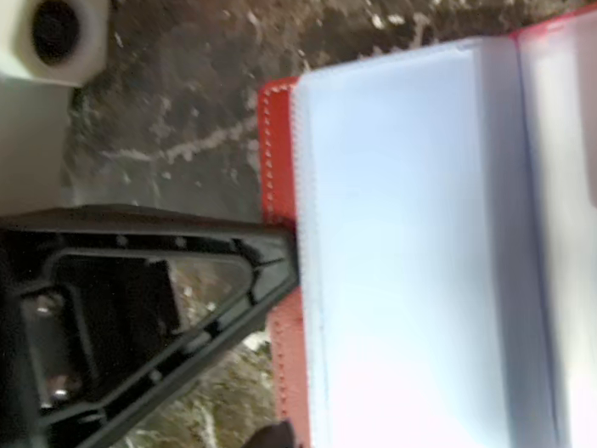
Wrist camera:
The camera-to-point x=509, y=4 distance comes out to 5.3 inches.
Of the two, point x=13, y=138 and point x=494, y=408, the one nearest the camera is point x=494, y=408.
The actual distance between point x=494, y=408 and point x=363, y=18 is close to 4.7 inches.
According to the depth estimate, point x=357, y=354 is 6.0 inches from the camera.
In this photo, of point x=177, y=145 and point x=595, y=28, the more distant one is point x=177, y=145.
